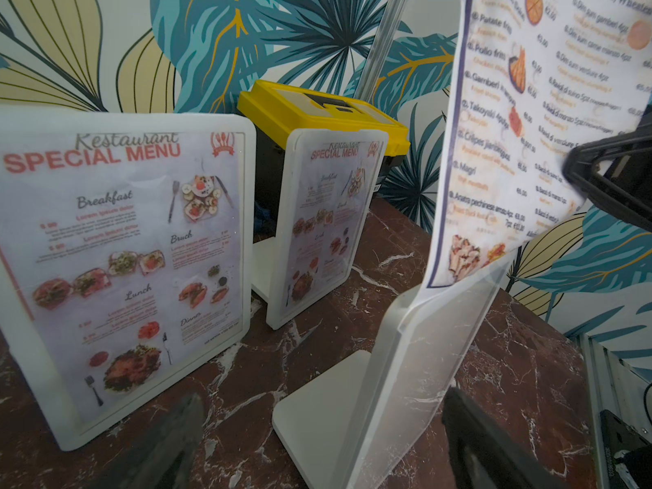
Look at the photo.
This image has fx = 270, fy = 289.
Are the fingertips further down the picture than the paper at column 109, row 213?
yes

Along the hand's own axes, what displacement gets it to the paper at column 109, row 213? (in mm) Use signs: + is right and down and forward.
(-129, -29, +94)

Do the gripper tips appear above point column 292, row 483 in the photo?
yes

